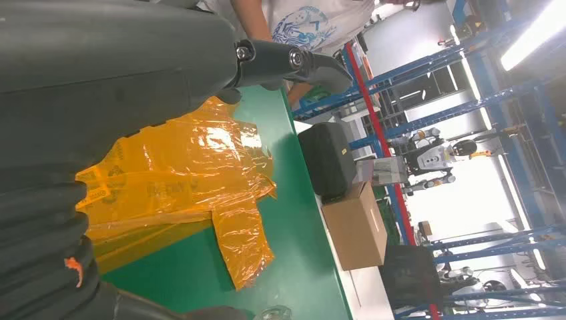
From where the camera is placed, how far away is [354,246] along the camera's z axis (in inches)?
32.50

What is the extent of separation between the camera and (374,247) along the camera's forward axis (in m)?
0.81

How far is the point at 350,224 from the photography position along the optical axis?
824mm

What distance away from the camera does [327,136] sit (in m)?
0.82

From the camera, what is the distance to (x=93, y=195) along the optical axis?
10.48 inches
